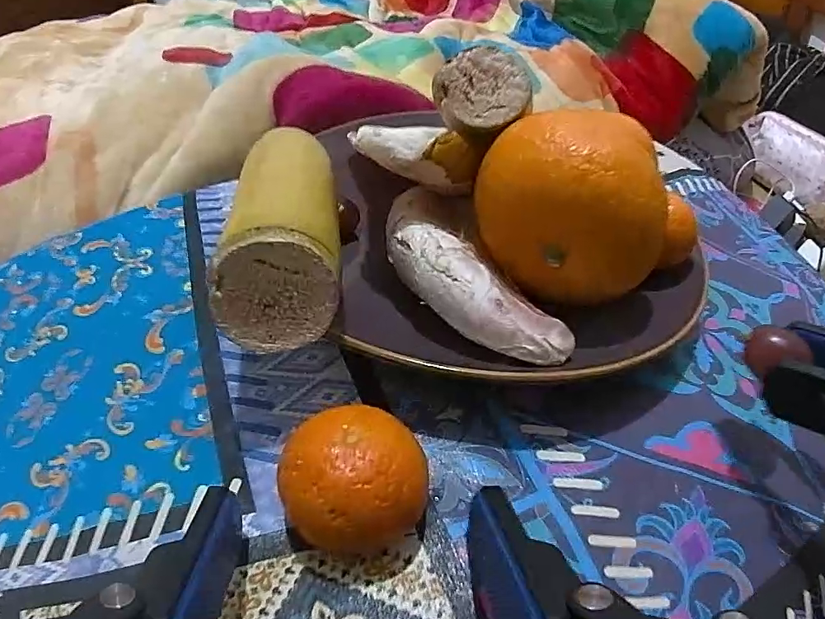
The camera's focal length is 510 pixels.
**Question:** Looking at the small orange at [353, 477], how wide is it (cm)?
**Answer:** Approximately 3.6 centimeters

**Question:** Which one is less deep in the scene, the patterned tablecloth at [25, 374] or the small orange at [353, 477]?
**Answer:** The small orange

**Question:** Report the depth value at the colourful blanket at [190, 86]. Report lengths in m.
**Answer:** Approximately 0.418 meters

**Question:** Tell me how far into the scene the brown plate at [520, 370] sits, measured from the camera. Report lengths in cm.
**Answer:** Approximately 13.5 centimeters

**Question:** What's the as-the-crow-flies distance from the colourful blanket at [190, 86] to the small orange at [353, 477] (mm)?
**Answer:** Approximately 457 millimeters

